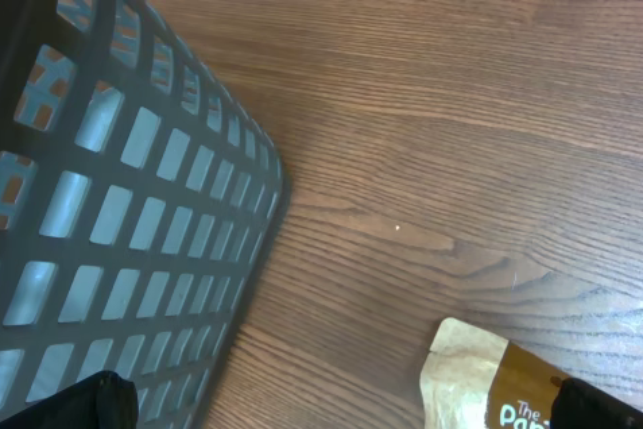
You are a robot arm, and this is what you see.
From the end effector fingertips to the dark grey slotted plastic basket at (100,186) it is 14cm.
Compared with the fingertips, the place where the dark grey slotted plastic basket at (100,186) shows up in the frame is higher.
